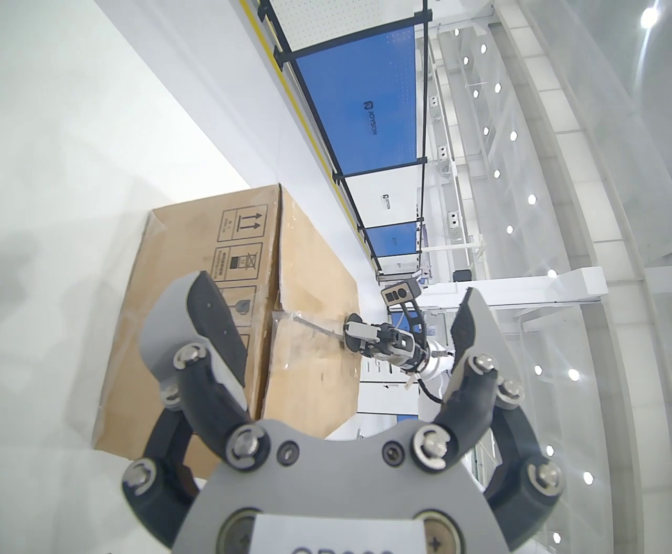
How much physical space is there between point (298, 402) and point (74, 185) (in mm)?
276

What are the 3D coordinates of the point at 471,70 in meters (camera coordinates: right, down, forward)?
(3.127, -4.986, 5.691)

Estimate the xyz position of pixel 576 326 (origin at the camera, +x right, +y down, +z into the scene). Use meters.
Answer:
(4.366, 0.912, 4.396)

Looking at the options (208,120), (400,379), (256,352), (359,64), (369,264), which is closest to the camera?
(256,352)

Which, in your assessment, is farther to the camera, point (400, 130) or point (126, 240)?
point (400, 130)

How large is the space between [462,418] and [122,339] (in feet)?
0.883

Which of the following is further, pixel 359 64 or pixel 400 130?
pixel 400 130

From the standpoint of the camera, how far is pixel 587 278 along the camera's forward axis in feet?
13.281

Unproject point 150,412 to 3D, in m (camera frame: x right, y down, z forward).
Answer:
(-0.143, 0.101, 0.180)

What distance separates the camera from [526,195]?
196.49 inches

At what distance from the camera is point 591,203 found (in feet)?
12.912

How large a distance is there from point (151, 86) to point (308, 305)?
313 mm

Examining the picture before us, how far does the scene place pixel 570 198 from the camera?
420.7cm

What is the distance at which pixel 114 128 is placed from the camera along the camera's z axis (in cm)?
23.6

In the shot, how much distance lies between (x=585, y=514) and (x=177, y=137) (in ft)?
22.938

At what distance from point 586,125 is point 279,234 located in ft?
19.853

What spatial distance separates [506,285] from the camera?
15.932 feet

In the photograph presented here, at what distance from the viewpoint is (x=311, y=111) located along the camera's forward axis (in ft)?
7.071

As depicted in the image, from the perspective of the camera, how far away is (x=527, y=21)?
13.670ft

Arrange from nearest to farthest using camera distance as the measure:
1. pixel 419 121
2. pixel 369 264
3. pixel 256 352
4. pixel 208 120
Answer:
pixel 256 352 → pixel 208 120 → pixel 419 121 → pixel 369 264

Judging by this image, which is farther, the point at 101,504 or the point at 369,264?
the point at 369,264

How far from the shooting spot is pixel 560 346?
15.577ft

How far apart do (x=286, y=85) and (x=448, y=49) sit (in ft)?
20.733
